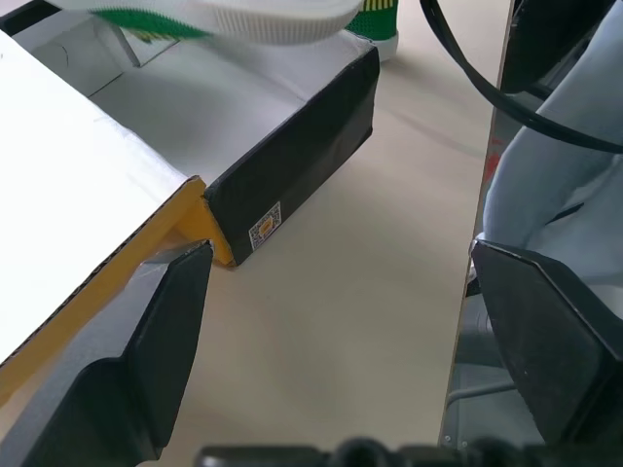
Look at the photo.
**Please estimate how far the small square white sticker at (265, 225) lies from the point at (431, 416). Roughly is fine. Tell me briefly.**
Estimated: 0.12 meters.

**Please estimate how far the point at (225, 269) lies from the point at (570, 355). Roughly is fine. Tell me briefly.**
Estimated: 0.16 meters.

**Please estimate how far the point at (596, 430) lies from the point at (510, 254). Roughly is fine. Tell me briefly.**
Estimated: 0.04 meters.

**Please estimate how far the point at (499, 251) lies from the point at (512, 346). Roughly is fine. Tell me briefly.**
Estimated: 0.02 meters.

